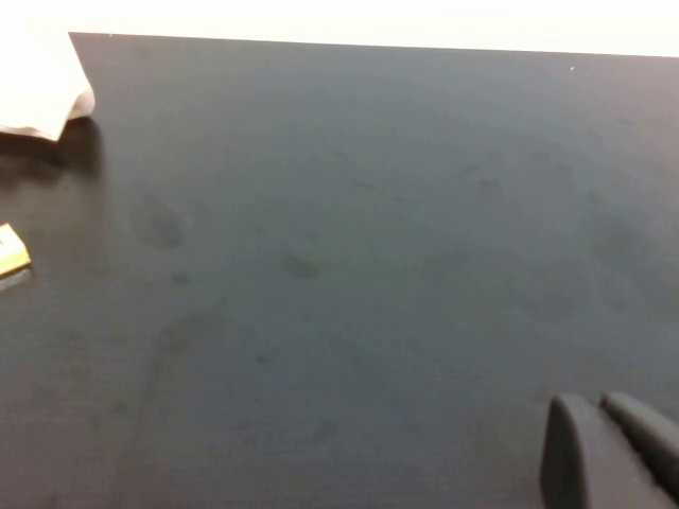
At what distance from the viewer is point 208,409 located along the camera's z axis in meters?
0.29

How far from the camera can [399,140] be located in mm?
479

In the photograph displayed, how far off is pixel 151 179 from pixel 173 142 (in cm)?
4.6

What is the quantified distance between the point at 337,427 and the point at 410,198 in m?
0.19

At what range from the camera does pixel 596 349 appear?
0.34 metres

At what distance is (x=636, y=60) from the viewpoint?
624 millimetres

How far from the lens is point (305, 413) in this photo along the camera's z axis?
11.50 inches

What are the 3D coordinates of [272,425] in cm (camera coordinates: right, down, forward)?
(-2.9, 7.0, 28.6)

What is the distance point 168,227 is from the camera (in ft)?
1.25

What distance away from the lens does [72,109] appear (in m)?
0.46

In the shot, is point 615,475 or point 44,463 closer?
point 615,475

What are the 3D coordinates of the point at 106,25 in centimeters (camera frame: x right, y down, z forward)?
(-21.1, -22.2, 59.3)

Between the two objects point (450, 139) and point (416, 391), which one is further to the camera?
point (450, 139)

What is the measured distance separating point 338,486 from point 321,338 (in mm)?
81

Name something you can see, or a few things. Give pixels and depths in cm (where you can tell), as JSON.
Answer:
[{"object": "case", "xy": [41, 89], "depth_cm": 43.6}, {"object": "eraser", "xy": [12, 251]}]

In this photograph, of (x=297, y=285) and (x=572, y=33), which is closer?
(x=297, y=285)

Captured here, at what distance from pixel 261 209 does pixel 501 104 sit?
0.25m

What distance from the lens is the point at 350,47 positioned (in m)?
0.60
